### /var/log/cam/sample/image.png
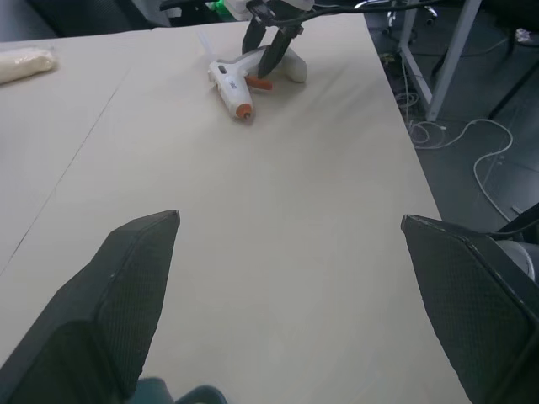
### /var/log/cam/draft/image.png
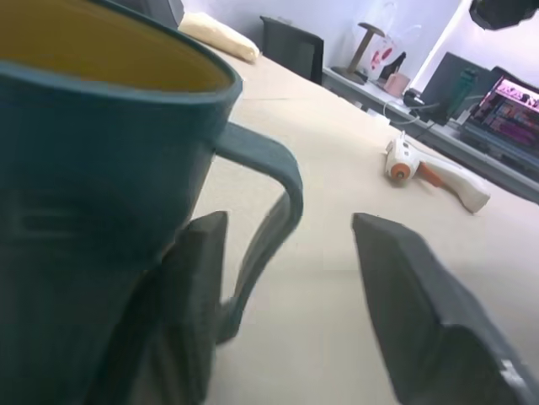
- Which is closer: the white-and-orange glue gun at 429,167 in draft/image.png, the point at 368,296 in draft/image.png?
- The point at 368,296 in draft/image.png.
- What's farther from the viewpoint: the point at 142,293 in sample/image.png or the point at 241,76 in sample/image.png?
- The point at 241,76 in sample/image.png.
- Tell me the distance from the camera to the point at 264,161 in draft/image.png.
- Approx. 8.1 cm.
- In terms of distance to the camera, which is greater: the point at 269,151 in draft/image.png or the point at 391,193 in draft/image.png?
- The point at 391,193 in draft/image.png.
